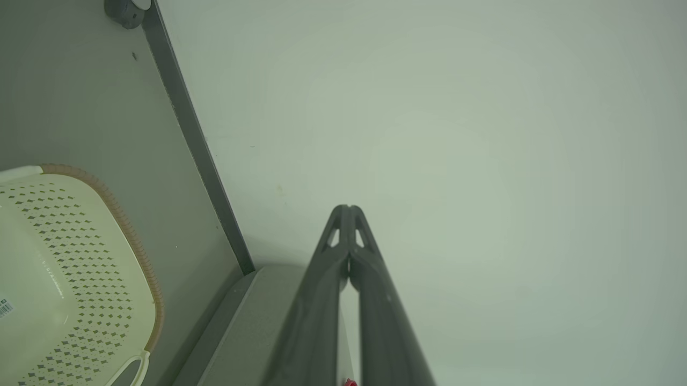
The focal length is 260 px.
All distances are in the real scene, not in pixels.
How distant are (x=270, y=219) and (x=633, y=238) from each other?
3.173ft

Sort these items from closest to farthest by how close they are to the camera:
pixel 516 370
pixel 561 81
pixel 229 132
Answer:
pixel 561 81
pixel 229 132
pixel 516 370

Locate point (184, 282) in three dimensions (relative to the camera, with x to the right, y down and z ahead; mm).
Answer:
(-412, 198, 649)

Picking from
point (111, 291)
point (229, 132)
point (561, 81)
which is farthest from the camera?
point (229, 132)

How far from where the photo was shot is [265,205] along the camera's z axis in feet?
2.40

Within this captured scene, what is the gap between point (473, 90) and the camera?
20.87 inches

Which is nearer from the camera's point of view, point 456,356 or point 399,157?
point 399,157

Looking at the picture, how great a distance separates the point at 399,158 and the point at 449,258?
1.115 ft

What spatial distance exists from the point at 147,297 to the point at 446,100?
663mm

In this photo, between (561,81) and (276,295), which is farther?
(276,295)

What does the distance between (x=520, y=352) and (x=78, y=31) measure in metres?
1.48

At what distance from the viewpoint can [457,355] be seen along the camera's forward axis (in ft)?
3.19

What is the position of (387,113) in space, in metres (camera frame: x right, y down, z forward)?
(0.094, -0.205, 0.577)

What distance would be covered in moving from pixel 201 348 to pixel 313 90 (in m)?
0.68

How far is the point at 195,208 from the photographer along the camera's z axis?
70.8 centimetres

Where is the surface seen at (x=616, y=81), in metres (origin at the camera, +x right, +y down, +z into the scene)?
(0.535, -0.247, 0.480)

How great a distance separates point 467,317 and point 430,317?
0.12 m

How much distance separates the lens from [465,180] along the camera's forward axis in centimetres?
62.9

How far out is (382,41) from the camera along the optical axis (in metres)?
0.51

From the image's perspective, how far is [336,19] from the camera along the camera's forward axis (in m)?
0.50

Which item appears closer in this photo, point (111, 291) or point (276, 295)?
point (111, 291)

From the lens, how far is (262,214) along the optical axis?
750 millimetres

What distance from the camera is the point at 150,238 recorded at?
561 millimetres
